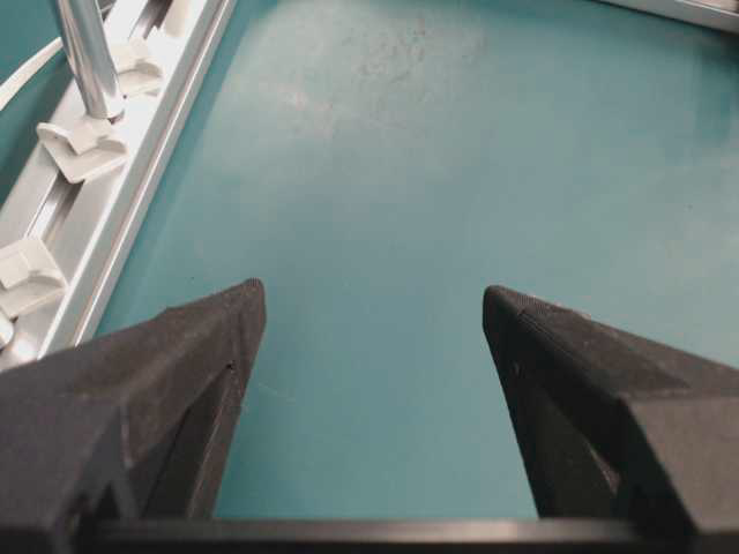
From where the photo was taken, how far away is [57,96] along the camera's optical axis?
0.849ft

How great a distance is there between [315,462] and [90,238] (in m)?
0.09

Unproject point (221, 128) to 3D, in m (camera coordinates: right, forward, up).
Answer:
(-0.049, 0.264, 0.052)

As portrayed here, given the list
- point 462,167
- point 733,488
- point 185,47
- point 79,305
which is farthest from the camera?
point 462,167

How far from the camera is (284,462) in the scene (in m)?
0.21

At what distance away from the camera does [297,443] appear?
8.48 inches

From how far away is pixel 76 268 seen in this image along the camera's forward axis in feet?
0.66

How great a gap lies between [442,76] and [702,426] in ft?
0.74

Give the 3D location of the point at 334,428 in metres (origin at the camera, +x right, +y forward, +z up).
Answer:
(-0.007, 0.219, -0.047)

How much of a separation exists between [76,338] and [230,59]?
0.415 ft

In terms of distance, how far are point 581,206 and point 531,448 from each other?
153 millimetres

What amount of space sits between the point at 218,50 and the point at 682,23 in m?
0.20

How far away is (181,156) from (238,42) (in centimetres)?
5.7

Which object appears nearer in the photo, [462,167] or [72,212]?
[72,212]

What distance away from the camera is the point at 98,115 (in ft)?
0.71

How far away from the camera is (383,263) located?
9.72 inches

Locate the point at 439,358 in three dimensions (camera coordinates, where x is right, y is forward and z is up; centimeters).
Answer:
(2.6, 23.3, -2.7)

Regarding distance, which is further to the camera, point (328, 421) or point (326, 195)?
point (326, 195)

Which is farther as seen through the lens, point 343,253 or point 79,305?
point 343,253

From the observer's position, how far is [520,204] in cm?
26.5

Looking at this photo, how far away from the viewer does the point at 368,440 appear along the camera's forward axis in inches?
8.60

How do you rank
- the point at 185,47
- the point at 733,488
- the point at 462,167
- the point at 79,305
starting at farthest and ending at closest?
the point at 462,167 → the point at 185,47 → the point at 79,305 → the point at 733,488

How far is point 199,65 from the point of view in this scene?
10.20 inches
